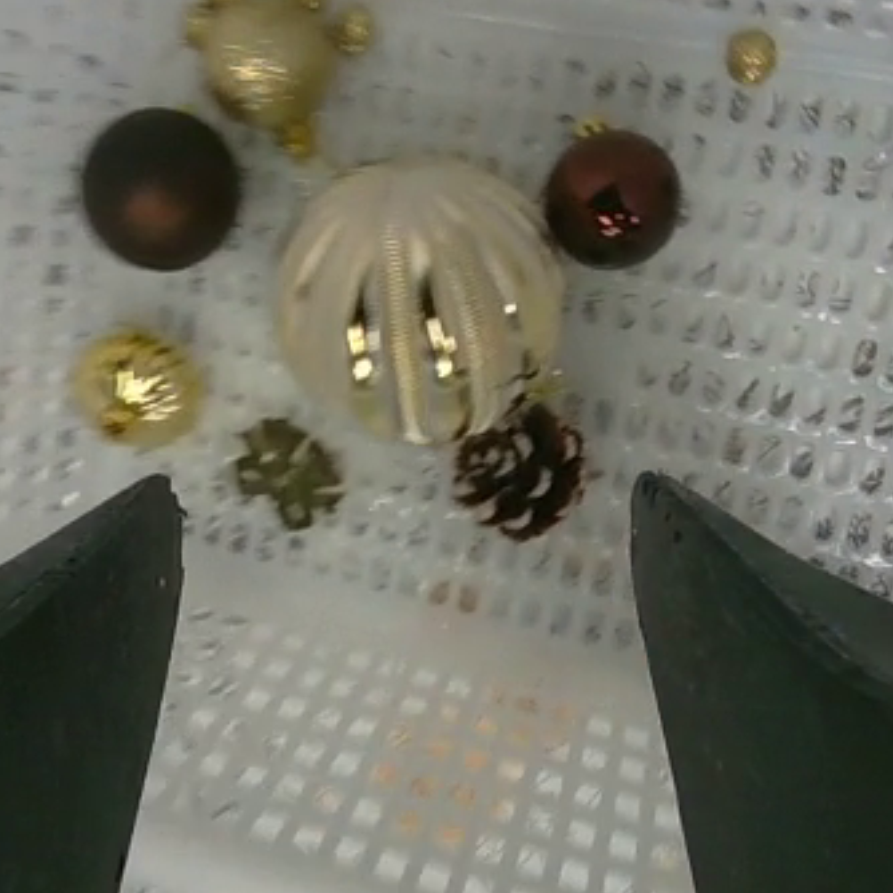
Suppose the dark brown bauble seen at <161, 180> gets nudged to the left in the picture; would it end up more centred? Answer in JSON.

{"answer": "no"}

Panning which way, right or left, would be a mistake if you want the dark brown bauble seen at <161, 180> centred in the shot? Answer in JSON.

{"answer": "right"}

Suppose the glittery gold bauble seen at <274, 52> gets nudged to the right in the picture; would it end up more centred? Answer in JSON.

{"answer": "yes"}

